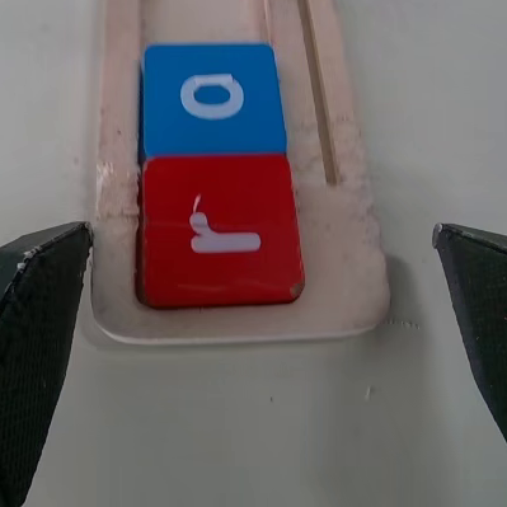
- What's the camera depth reading for the blue block at (211, 97)?
- approximately 11.2 centimetres
- gripper aperture needed for the red tile at (220, 243)?
- approximately 3.1 centimetres
- How about the blue block at (211, 97), does it exceed 6.9 centimetres across? (yes/no)
- no
